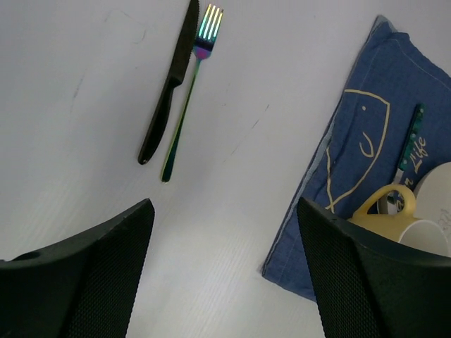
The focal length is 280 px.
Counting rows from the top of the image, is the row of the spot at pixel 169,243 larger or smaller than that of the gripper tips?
larger

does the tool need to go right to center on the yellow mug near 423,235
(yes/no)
yes

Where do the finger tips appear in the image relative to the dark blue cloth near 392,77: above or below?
below

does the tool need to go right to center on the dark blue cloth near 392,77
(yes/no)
yes

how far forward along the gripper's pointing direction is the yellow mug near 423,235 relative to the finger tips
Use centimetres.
~5.9 centimetres

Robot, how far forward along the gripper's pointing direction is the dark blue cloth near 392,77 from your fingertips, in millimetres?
~289 millimetres

